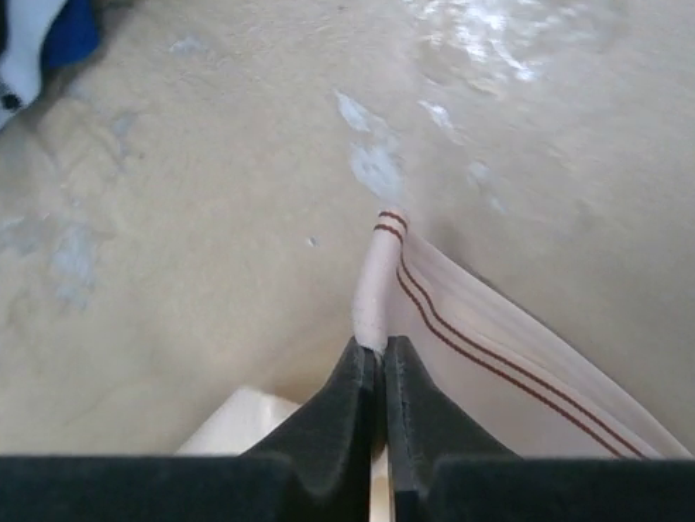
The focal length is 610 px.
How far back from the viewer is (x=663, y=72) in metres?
0.154

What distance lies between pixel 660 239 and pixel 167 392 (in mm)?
172

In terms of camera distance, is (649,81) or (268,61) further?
(268,61)

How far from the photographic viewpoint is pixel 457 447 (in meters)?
0.079

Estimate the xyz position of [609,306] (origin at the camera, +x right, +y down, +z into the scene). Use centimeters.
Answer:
(7.4, 1.3, 16.8)

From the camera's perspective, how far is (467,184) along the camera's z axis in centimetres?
17.6

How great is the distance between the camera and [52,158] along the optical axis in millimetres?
226

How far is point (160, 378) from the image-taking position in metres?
0.226

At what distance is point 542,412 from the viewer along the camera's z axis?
17.6cm

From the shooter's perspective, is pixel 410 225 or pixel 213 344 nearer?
pixel 410 225

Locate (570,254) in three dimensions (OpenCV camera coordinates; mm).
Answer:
(63, -2, 169)

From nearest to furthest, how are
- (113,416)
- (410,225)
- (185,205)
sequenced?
1. (410,225)
2. (185,205)
3. (113,416)

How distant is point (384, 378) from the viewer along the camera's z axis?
11.3cm

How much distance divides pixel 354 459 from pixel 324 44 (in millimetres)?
138

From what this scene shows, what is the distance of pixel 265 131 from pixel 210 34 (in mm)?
35

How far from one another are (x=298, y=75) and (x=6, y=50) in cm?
10.0

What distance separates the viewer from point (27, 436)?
0.833 ft

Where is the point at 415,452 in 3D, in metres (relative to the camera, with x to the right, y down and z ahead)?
(0.009, 0.025, 0.077)

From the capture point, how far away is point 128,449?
236 millimetres

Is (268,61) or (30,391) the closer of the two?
(268,61)

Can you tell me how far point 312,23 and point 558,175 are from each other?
0.085m

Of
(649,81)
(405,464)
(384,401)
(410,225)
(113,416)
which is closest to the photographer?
(405,464)

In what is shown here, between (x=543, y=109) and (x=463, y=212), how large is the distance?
3.6 centimetres
